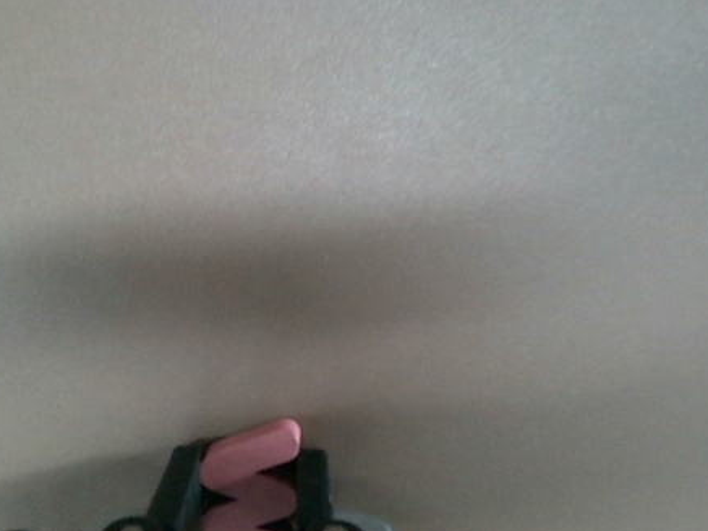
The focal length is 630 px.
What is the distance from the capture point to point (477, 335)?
15.7 cm

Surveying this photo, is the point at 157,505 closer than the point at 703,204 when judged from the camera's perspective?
Yes

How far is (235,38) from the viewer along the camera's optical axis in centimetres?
14.6

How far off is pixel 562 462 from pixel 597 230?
5.8 centimetres

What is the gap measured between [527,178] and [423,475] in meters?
0.077

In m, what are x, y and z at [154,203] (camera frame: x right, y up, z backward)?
(-0.049, 0.015, -0.150)

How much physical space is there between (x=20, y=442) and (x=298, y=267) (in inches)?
3.39

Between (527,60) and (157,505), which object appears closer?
(157,505)

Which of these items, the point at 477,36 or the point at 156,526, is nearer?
the point at 156,526

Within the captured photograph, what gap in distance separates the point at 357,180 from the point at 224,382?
60mm

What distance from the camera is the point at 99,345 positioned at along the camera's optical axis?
153 mm

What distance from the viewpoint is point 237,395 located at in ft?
0.512

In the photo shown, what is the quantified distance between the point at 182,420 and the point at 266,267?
4.5cm

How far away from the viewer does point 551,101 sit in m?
0.151

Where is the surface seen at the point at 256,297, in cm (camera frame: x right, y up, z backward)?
(-2.4, -0.8, -15.3)

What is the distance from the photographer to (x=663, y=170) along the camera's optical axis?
154mm

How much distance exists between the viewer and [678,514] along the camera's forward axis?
164 mm

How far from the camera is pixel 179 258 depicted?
151 millimetres

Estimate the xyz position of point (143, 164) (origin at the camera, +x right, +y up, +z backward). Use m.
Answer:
(-0.051, 0.025, -0.148)

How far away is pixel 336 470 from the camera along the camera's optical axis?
0.159 metres
